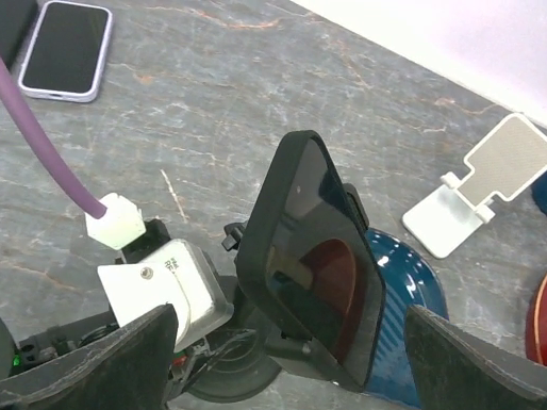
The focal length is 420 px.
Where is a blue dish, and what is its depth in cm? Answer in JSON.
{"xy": [413, 284], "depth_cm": 41.4}
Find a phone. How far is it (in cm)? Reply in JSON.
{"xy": [63, 66], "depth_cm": 45.3}
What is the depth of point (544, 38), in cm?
55.7
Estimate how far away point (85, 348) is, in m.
0.10
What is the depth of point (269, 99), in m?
0.52
